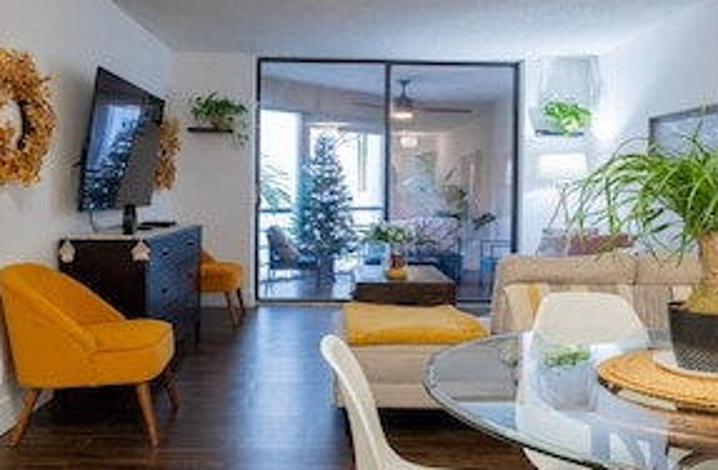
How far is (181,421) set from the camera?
353cm

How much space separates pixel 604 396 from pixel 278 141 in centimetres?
587

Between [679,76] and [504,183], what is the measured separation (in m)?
2.58

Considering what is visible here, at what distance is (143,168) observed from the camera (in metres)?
5.01

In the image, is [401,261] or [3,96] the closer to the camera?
[3,96]

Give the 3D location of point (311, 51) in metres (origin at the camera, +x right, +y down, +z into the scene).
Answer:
(-0.42, -1.69, 6.47)

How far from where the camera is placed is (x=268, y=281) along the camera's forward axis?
23.4 ft

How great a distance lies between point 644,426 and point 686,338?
1.15 ft

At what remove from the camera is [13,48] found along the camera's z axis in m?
3.40

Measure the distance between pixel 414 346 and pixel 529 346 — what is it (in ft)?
4.42

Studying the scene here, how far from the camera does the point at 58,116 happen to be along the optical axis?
13.0 feet

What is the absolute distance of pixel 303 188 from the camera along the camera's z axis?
712 centimetres

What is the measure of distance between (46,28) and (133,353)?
1.83 meters

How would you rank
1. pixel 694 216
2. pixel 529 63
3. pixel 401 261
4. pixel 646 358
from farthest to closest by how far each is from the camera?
pixel 529 63 > pixel 401 261 > pixel 646 358 > pixel 694 216

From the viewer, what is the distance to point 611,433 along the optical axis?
4.23ft

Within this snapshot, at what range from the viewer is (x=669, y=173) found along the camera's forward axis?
148 centimetres

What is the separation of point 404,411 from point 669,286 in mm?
1439

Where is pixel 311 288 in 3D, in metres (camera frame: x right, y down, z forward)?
(-0.46, 0.53, 7.18)

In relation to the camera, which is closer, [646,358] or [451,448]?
[646,358]

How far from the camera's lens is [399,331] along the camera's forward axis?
3355 mm

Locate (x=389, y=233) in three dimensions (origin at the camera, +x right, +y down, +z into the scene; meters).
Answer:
(0.24, -0.01, 5.36)

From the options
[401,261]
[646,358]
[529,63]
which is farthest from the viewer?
[529,63]

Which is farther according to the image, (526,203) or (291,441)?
(526,203)
